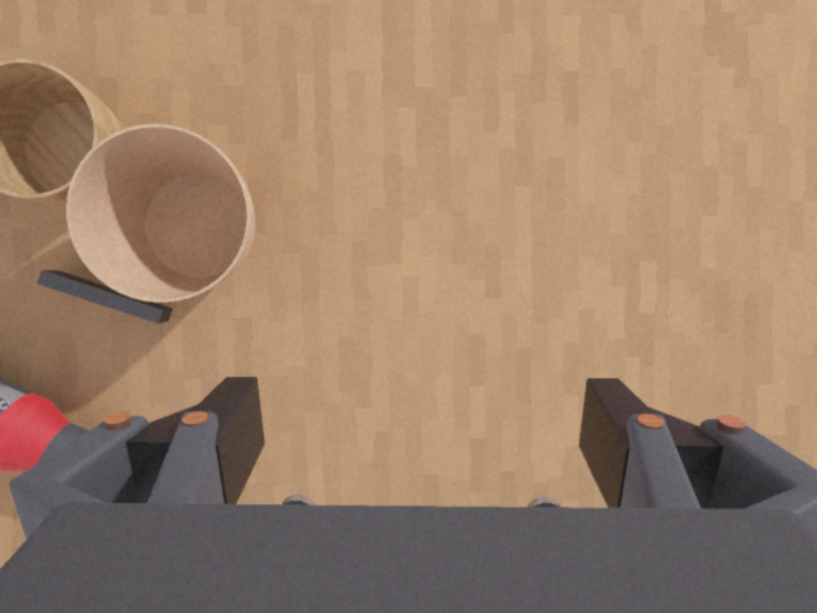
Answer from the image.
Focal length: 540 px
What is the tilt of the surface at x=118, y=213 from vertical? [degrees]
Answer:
11
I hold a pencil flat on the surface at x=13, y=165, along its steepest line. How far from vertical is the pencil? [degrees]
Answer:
7
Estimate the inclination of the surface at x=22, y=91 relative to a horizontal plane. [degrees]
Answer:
86
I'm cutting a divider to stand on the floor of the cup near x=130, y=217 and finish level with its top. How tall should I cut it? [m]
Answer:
0.06
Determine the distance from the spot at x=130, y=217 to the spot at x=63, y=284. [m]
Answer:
0.05
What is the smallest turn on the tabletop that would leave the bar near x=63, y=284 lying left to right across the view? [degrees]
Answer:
20
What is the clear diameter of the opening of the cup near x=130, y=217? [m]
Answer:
0.08
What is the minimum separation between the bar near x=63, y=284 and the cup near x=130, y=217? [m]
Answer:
0.02
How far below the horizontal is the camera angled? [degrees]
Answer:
84
